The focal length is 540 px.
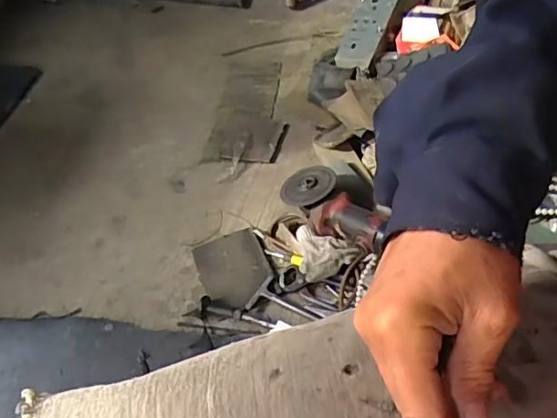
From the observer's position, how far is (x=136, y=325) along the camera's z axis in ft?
2.571

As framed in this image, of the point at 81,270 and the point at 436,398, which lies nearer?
the point at 436,398

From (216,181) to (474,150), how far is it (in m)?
0.699

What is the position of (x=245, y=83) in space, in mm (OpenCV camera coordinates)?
(-56, -221, 990)

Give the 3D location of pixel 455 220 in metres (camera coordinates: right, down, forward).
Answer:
(0.085, 0.006, 0.251)

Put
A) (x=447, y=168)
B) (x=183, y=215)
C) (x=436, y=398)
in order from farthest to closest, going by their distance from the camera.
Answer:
(x=183, y=215) > (x=447, y=168) > (x=436, y=398)

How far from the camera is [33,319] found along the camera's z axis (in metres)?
0.798

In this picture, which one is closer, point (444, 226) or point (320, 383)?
point (444, 226)

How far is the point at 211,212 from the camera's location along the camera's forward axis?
0.904 m

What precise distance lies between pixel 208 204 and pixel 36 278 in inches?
11.01

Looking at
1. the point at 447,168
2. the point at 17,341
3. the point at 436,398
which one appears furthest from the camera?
the point at 17,341

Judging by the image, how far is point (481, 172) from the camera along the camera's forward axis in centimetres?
25.9

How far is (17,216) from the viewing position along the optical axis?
866 mm

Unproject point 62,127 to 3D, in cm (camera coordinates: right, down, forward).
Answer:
(-36.9, -13.8, 97.7)

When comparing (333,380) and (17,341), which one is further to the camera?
(17,341)

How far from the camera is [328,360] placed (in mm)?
301

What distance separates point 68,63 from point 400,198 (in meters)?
0.864

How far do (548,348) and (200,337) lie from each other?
0.546 meters

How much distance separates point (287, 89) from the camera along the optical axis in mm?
974

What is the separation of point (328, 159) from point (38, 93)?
0.531 m

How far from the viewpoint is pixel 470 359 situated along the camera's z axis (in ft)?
0.806

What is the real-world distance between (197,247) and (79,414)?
57.0 centimetres

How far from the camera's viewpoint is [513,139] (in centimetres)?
26.4
